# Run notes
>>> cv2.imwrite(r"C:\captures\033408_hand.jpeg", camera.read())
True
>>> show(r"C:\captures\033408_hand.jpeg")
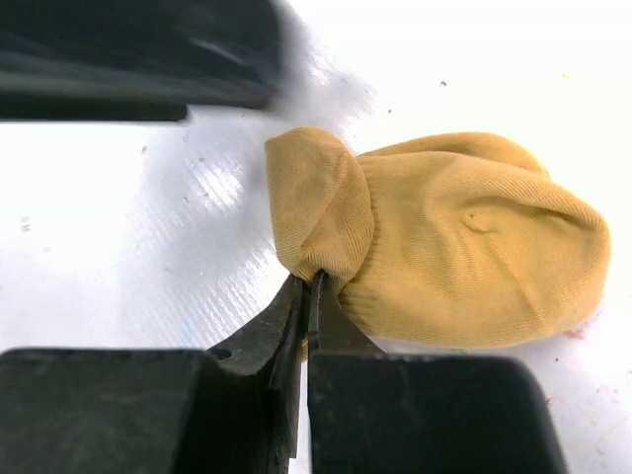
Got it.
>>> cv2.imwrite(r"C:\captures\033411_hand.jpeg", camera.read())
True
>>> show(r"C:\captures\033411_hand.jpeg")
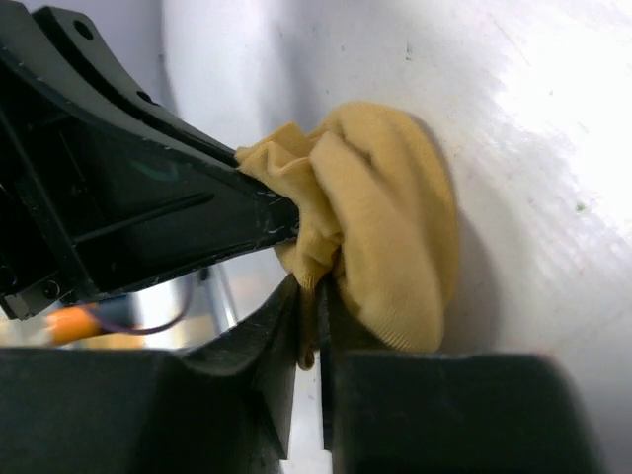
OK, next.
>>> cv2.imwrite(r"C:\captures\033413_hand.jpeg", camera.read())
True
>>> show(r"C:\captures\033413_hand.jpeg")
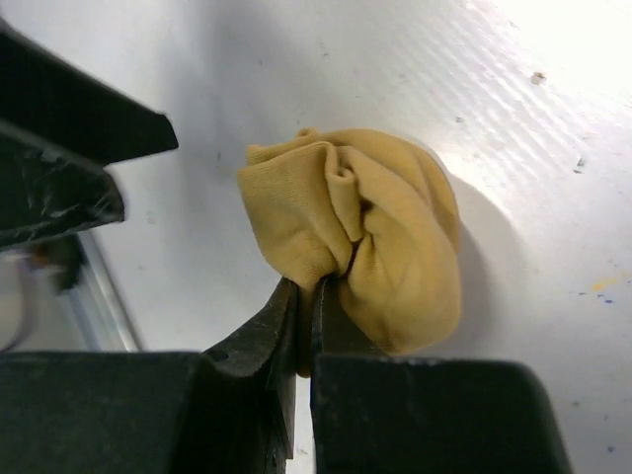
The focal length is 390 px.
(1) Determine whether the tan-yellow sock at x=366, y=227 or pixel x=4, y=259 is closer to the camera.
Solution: The tan-yellow sock at x=366, y=227 is nearer the lens.
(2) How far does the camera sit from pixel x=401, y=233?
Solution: 0.110 m, roughly.
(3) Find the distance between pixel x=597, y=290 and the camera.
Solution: Pixel x=597, y=290 sits about 0.099 m away.
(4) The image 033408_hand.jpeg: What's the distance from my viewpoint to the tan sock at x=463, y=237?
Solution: Roughly 0.127 m.
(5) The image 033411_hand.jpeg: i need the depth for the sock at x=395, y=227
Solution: Roughly 0.096 m from the viewpoint.
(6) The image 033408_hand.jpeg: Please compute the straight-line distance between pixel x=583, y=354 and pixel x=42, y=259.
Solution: Roughly 0.250 m in a straight line.
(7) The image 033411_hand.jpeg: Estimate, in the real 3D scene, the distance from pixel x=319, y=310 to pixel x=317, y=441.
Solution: They're about 0.111 m apart.
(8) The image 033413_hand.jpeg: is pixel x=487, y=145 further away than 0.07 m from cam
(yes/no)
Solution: Yes
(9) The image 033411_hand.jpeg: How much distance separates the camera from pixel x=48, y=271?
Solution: 0.136 m or so.
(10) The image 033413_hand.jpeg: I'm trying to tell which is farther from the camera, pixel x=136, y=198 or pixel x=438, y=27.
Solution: Probably pixel x=136, y=198.
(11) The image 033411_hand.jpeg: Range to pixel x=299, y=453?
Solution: Depth: 0.230 m.
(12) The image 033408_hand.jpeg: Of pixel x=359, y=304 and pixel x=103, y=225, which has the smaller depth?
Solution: The nearer one is pixel x=359, y=304.
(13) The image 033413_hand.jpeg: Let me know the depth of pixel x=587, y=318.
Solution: That's 0.102 m.
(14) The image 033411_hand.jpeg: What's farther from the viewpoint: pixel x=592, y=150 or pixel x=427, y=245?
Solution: That would be pixel x=427, y=245.
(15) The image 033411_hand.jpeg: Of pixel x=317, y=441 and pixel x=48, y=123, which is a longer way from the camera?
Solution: Pixel x=317, y=441 is further.
